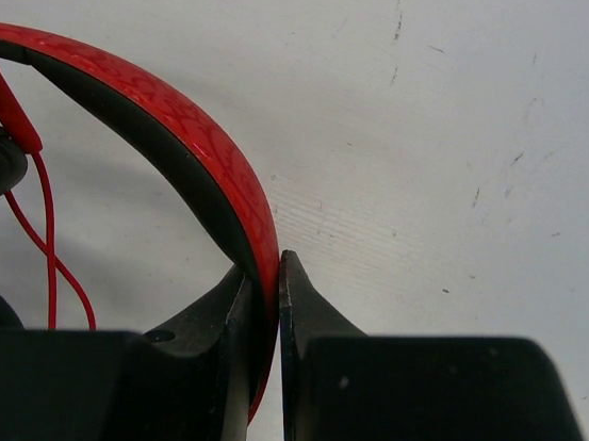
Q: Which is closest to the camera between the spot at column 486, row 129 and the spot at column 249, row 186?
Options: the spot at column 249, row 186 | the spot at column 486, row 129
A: the spot at column 249, row 186
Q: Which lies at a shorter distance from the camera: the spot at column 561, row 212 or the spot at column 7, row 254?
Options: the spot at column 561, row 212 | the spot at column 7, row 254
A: the spot at column 7, row 254
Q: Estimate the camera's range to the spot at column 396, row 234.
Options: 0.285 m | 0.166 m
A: 0.285 m
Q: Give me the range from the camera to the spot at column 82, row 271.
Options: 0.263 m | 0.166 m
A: 0.263 m
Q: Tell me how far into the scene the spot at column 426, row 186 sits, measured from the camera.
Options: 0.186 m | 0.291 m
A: 0.291 m
